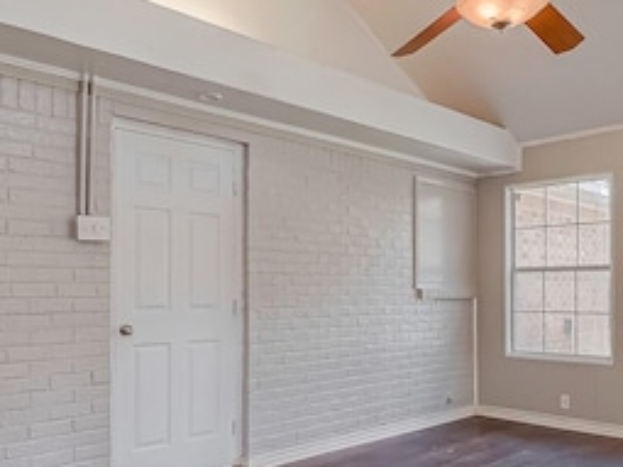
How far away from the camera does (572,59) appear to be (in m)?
4.86

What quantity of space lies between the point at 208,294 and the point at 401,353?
1964 mm

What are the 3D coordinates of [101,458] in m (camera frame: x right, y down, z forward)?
(-1.17, 1.26, 3.53)

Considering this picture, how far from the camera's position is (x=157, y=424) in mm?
3932

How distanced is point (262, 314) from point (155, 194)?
109cm

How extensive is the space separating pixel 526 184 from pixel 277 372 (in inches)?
120

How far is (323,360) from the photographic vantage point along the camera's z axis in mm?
4823

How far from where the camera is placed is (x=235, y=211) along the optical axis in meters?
4.42

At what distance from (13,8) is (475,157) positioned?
12.4 ft

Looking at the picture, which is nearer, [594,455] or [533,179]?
[594,455]

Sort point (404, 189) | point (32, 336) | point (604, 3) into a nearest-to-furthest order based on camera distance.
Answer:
point (32, 336) → point (604, 3) → point (404, 189)

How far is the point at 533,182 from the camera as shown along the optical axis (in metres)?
5.98

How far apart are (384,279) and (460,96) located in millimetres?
1694

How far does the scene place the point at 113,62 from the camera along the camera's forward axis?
3.40 m

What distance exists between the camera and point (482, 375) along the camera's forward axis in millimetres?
6182

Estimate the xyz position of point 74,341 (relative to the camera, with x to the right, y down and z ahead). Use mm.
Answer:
(-1279, 592, 3485)

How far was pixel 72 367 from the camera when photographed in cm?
346

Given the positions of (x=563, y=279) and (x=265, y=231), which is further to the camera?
(x=563, y=279)

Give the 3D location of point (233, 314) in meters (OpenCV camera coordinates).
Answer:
(-0.53, 0.56, 4.37)

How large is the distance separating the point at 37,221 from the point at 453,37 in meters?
3.28

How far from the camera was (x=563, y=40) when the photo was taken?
124 inches

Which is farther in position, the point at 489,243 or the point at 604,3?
the point at 489,243

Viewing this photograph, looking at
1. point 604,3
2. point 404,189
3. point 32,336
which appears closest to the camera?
point 32,336
